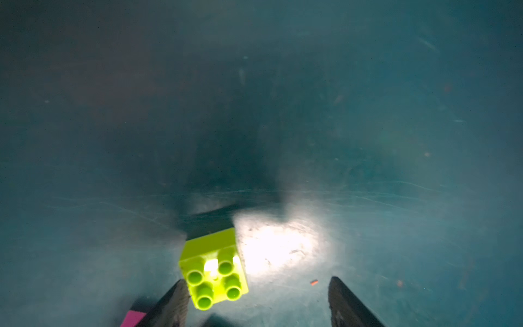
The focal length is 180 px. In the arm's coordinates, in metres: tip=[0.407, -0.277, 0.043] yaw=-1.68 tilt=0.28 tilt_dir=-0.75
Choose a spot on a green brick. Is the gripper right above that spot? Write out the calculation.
Green brick: pixel (213, 268)
Going straight down, the gripper lands at: (253, 241)
Error right in the image ≈ -0.024 m
Error up in the image ≈ -0.004 m
Image right, in the arm's axes = (cos(yaw), sin(yaw)) = (cos(-1.68), sin(-1.68)) = (-0.109, -0.994)
Image up, in the arm's axes = (-sin(yaw), cos(yaw)) = (0.994, -0.109)
Move = error right × image right + error up × image up = -0.024 × (-0.109, -0.994) + (-0.004) × (0.994, -0.109) = (-0.001, 0.024) m
Target = tip + move = (0.407, -0.277) + (-0.001, 0.024) = (0.406, -0.253) m
Length of the move = √((-0.001)² + 0.024²) = 0.024 m
Lined up (within 0.02 m)? 0.024 ≥ 0.02, so no
